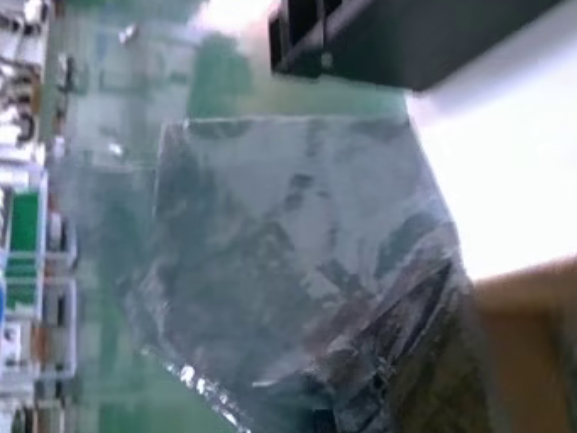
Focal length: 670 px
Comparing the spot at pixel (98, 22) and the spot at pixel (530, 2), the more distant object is the spot at pixel (98, 22).
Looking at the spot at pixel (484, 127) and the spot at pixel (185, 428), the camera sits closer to the spot at pixel (484, 127).
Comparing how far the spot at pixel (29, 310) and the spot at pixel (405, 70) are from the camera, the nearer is the spot at pixel (405, 70).
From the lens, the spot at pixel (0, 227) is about 22 ft away.
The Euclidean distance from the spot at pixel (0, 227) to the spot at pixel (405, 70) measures 23 ft.
